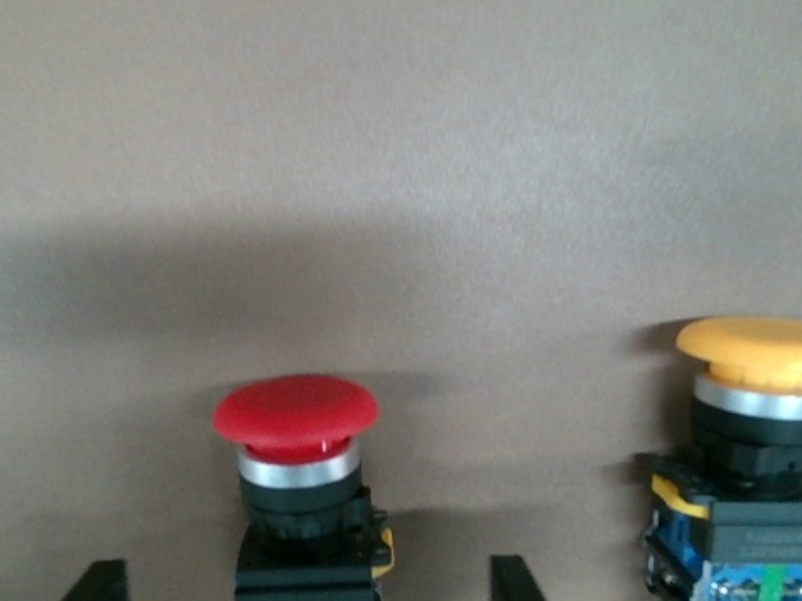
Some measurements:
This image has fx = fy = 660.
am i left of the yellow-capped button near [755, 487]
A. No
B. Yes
B
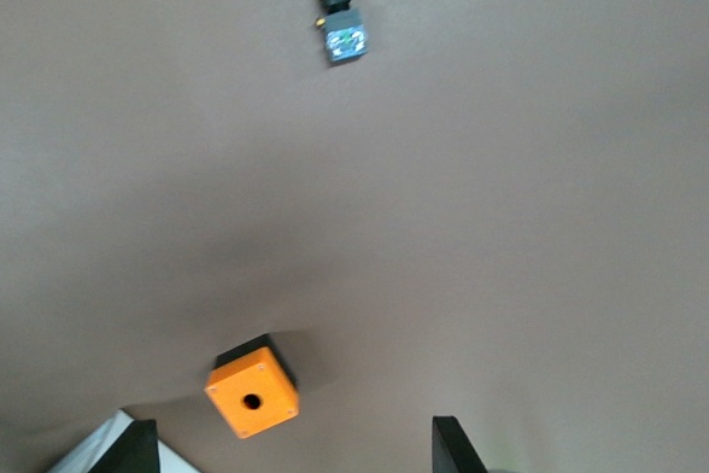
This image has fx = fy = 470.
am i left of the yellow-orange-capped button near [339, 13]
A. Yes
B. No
A
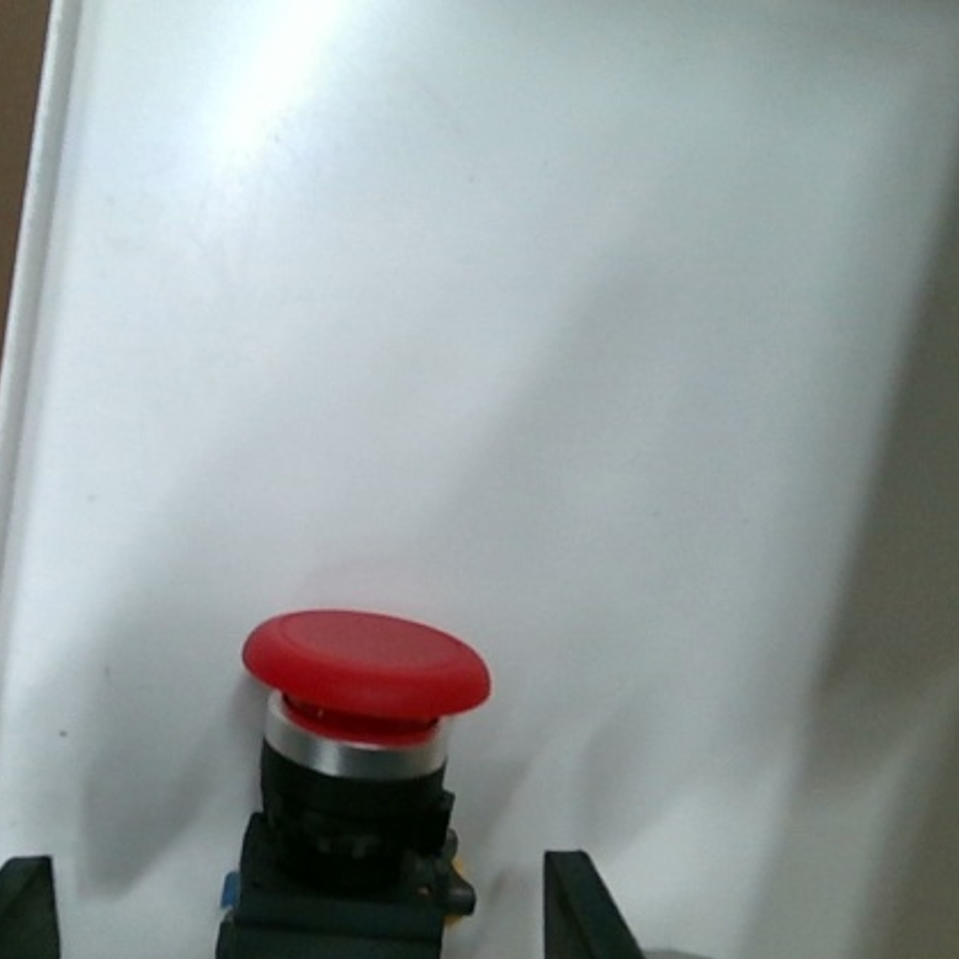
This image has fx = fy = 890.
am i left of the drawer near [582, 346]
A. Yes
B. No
A
